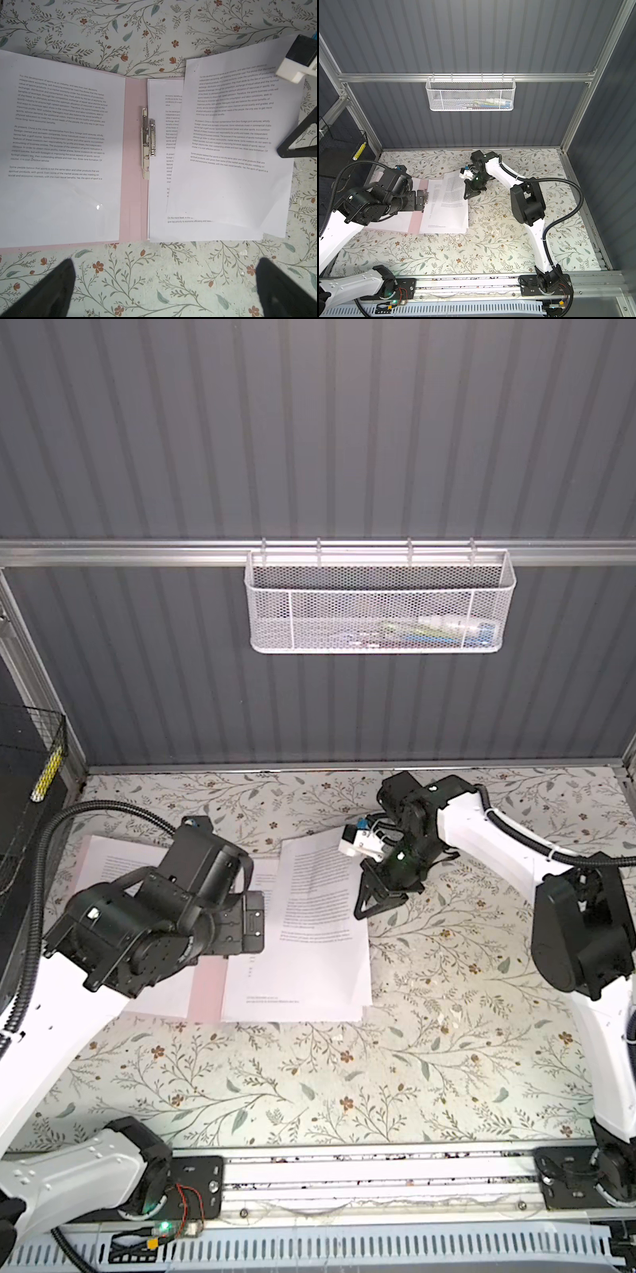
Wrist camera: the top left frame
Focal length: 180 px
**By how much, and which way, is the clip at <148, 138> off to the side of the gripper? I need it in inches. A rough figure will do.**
Left: 1 inch

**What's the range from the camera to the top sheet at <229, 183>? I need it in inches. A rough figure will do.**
13 inches

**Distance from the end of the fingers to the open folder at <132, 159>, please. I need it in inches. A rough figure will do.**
11 inches

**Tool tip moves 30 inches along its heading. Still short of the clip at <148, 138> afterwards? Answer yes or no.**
No

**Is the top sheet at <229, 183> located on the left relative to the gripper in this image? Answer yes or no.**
No

